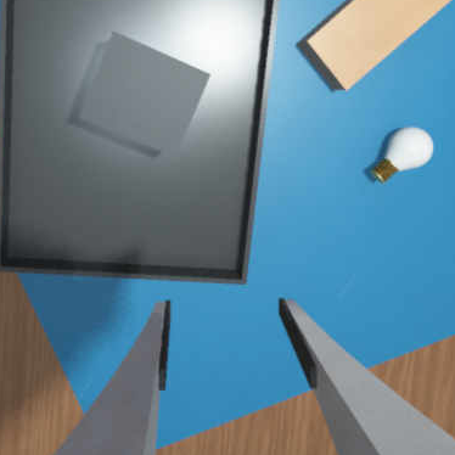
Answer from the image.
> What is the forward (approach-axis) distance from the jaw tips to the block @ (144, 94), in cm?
around 15.4 cm
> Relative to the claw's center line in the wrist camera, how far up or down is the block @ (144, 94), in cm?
6.6 cm up
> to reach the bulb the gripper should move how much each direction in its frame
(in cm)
14.2 cm right, 2.5 cm up, 20.6 cm forward
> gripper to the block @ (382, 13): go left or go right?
right
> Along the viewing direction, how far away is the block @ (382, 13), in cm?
around 33.2 cm
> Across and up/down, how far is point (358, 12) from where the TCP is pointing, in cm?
10.3 cm right, 12.0 cm up
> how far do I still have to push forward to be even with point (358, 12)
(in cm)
around 19.9 cm
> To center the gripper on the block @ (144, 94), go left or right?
left
